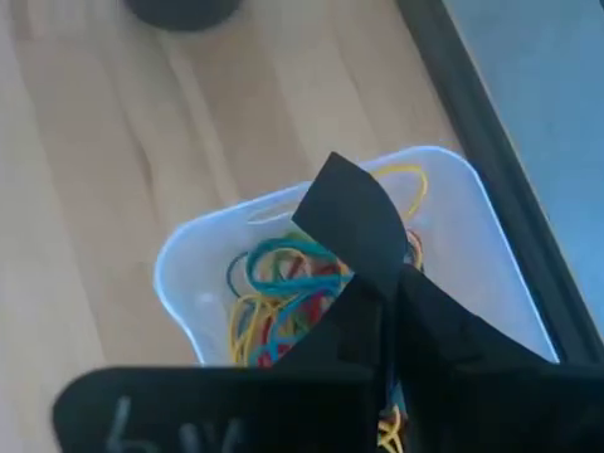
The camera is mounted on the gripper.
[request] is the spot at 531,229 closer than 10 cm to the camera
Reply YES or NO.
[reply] NO.
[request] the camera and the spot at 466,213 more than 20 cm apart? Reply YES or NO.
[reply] YES.
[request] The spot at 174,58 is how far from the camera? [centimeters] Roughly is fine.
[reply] Depth: 26 cm.
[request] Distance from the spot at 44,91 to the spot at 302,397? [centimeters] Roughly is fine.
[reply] That's roughly 28 cm.
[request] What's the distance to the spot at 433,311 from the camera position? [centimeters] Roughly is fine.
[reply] About 8 cm.
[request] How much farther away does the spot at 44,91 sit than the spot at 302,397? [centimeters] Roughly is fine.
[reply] Approximately 22 cm.
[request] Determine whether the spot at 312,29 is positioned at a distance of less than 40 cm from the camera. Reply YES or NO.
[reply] YES.
